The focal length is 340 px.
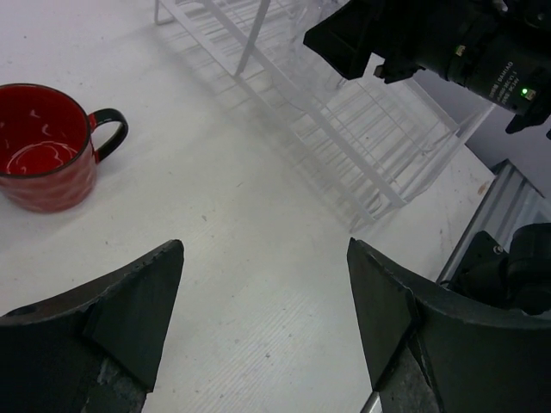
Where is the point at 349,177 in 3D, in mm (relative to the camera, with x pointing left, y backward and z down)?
(-97, -480, -45)

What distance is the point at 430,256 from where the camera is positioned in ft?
1.58

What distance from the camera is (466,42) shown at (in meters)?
0.24

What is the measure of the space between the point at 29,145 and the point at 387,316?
0.37 m

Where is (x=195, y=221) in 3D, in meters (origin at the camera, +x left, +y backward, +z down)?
(0.094, -0.372, 0.014)

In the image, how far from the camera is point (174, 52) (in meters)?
0.45

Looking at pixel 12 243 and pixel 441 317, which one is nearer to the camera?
pixel 441 317

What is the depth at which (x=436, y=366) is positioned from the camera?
7.9 cm

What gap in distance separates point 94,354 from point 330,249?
0.36 meters

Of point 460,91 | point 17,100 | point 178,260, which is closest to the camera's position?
point 178,260

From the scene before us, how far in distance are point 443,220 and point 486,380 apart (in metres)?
0.51

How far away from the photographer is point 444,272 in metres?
0.47

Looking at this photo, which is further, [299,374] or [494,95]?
[299,374]

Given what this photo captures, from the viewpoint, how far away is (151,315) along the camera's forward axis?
119 mm

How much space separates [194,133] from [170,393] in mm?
284

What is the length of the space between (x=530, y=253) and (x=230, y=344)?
0.34m

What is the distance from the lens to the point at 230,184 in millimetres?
406

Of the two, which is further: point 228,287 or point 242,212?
point 242,212

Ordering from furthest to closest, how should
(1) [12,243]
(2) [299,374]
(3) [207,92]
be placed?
(3) [207,92] > (2) [299,374] > (1) [12,243]

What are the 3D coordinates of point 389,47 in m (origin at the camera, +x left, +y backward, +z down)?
(-0.090, -0.276, -0.134)

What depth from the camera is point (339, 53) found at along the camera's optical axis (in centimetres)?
30.3

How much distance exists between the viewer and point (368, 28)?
0.854ft

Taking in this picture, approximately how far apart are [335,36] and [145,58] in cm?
26.2
